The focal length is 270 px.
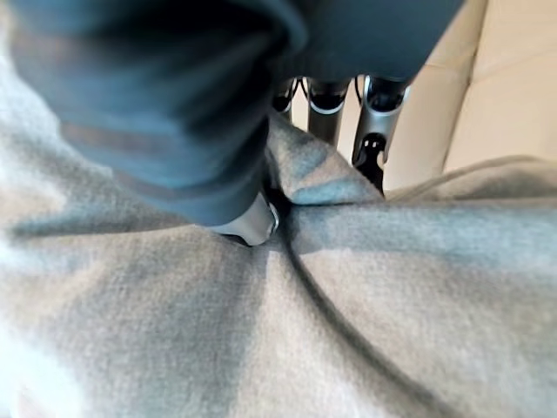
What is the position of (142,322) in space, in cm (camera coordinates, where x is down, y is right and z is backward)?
(3.0, -3.7, -8.4)

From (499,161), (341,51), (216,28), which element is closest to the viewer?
(216,28)

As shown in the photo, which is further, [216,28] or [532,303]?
[532,303]

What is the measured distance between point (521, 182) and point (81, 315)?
0.477ft

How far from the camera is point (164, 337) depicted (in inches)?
3.30

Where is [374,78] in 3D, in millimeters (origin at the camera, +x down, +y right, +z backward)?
(-48, 36, -92)

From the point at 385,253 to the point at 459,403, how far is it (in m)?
0.044

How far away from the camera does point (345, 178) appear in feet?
0.289

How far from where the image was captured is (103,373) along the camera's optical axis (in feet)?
0.263

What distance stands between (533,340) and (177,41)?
110 mm

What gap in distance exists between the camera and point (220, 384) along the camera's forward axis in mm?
84

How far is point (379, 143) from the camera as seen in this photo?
12.4 centimetres

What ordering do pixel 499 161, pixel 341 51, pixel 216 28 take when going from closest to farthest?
pixel 216 28
pixel 341 51
pixel 499 161

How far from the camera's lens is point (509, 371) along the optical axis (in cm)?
7.4

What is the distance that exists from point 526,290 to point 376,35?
81 millimetres

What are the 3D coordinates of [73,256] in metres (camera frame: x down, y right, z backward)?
(0.011, -0.061, -0.087)

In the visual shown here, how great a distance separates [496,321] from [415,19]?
0.269 feet

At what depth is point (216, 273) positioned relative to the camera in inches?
3.56

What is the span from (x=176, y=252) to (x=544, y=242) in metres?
0.108

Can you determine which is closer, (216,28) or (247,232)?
(216,28)

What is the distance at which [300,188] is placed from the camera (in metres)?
0.090

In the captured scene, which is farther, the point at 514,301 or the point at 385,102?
the point at 385,102

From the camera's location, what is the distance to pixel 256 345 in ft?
0.284
